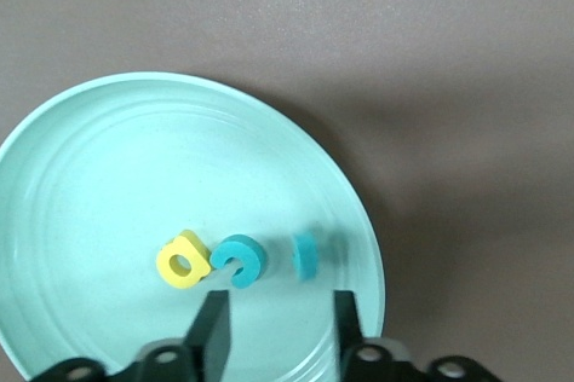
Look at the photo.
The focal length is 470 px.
I need to line up with the pale mint-green plate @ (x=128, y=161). How far sideways? A rough figure will do. Reply in plain English.
The left/right gap between the gripper fingers and the pale mint-green plate measures 76 millimetres to the left.
Approach-axis distance from fingertips to the pale mint-green plate, please. A rough figure will do. Reply in plain English.
Ignoring sideways offset, the pale mint-green plate is ahead of the fingertips along the approach axis by 64 millimetres.
In the wrist camera, up or down from the end effector centerline, how far is the pale mint-green plate? A rough figure will do. Reply in plain English.
Seen from the wrist camera, the pale mint-green plate sits off the gripper axis vertically, at 46 millimetres up.
